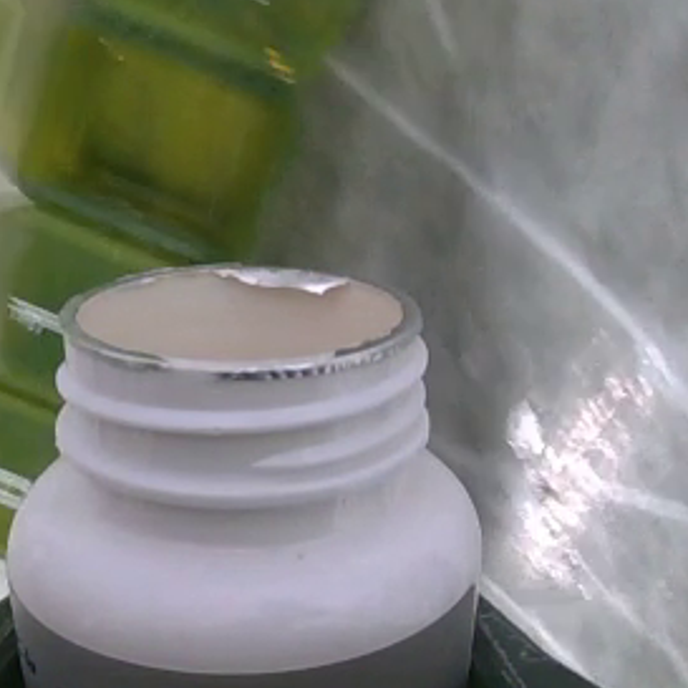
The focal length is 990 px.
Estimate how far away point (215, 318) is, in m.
0.098
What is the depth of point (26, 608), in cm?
9.4
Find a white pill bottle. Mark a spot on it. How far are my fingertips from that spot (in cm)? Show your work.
Where the fingertips would meet: at (267, 592), depth ≈ 14.9 cm
White pill bottle: at (245, 545), depth ≈ 8.6 cm
Ahead = object depth - fingertip depth = 8.6 - 14.9 = -6.3 cm
Right of the fingertips ≈ 0.1 cm
Down from the fingertips ≈ -1.2 cm
Straight-line distance = sqrt(ahead^2 + right^2 + down^2) = sqrt((-6.3)^2 + 0.1^2 + (-1.2)^2) = 6.4 cm
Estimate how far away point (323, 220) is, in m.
0.167
